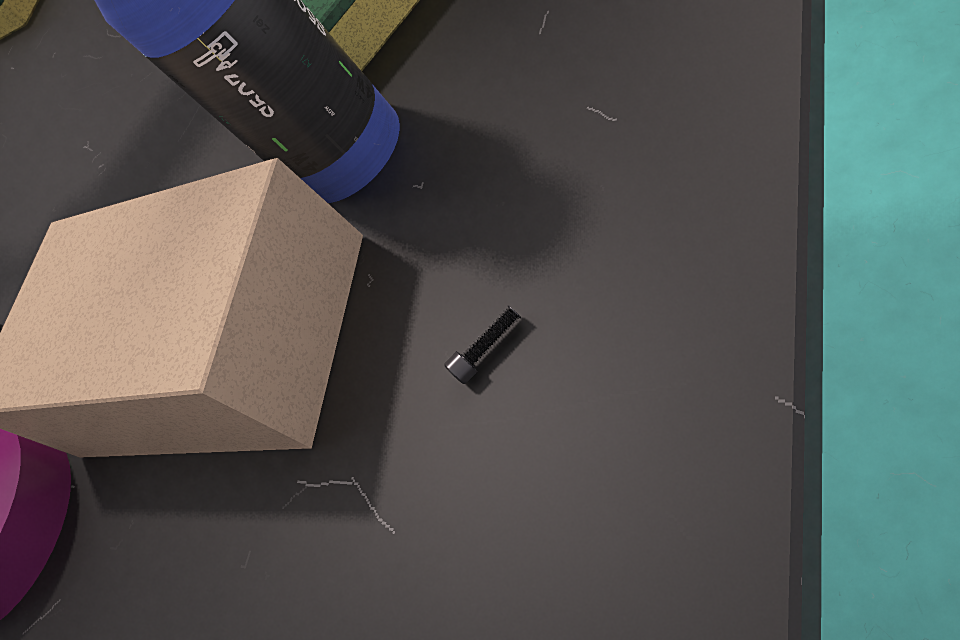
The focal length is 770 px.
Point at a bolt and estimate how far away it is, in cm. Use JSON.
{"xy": [482, 345], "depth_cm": 20.0}
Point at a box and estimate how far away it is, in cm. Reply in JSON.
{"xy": [181, 320], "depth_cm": 20.4}
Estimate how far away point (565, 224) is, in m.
0.212
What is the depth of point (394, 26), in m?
0.296
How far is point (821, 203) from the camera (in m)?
0.203
